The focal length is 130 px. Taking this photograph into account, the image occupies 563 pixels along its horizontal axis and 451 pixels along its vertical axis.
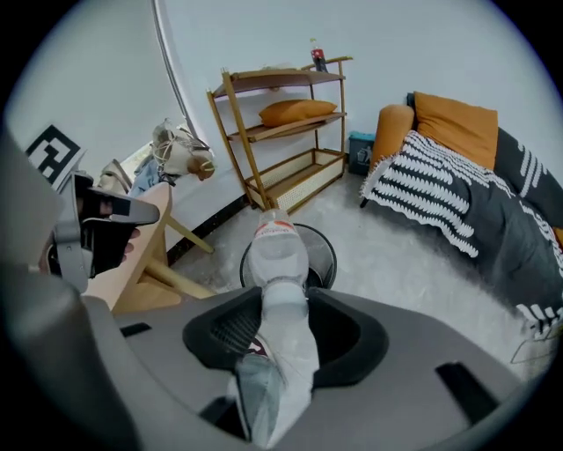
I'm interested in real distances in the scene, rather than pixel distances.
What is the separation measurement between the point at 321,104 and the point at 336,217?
58.3cm

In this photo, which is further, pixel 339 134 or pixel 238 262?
pixel 339 134

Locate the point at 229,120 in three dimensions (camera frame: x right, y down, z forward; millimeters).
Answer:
(-279, -535, 548)

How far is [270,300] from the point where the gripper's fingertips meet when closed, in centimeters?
2.4

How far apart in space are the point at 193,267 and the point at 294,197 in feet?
2.261

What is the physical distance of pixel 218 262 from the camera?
2.128 ft

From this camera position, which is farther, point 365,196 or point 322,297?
point 365,196

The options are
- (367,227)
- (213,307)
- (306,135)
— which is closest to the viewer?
(213,307)

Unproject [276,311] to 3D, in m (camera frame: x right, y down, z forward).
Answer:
(-0.005, 0.059, 0.082)

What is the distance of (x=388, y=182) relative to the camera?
430 millimetres

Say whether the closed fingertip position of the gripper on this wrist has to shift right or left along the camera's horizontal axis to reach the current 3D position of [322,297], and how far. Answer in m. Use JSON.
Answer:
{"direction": "right", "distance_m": 0.032}

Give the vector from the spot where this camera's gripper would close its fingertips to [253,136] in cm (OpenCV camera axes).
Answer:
(-9.6, -35.7, 29.2)

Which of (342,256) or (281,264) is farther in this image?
(342,256)

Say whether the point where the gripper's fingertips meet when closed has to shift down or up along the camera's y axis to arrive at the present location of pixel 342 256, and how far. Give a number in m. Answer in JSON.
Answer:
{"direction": "down", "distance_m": 0.084}

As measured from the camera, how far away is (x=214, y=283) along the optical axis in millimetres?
575

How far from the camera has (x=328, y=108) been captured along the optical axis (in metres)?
0.506

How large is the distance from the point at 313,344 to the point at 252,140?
2.376ft

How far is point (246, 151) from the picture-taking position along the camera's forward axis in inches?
17.29

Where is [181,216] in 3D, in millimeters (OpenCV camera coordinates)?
(-555, -49, 619)

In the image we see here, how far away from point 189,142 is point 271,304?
2.169 ft

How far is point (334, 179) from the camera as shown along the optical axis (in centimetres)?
86.7

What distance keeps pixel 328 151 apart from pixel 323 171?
0.282 metres

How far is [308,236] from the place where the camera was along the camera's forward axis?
0.376 m

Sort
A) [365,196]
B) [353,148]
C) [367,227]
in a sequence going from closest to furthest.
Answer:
[365,196]
[367,227]
[353,148]

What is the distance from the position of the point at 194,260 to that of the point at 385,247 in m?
1.009

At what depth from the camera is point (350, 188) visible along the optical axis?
0.827 m

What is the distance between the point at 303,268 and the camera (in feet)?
0.344
